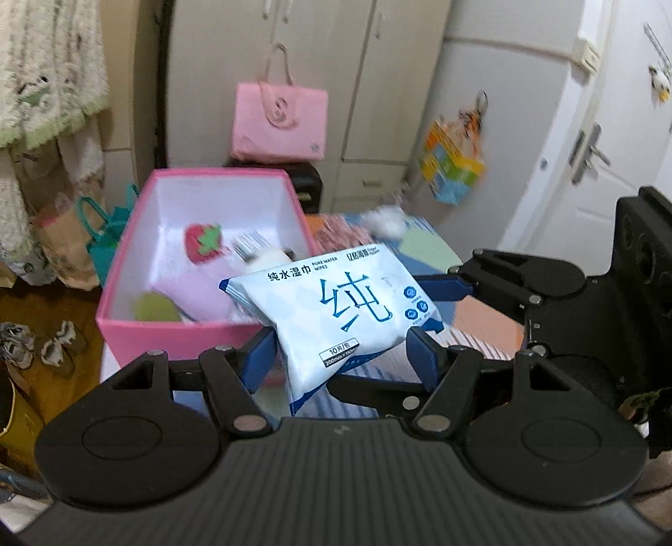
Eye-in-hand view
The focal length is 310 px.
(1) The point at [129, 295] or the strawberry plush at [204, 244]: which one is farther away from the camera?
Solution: The strawberry plush at [204, 244] is further away.
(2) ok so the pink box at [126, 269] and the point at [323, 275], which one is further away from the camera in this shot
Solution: The farther one is the pink box at [126, 269].
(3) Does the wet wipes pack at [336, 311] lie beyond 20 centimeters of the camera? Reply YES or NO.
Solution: NO
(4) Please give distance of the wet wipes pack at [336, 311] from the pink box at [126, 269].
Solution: I'd say 24.3 centimeters.
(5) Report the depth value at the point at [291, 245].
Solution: Roughly 42.1 centimeters.
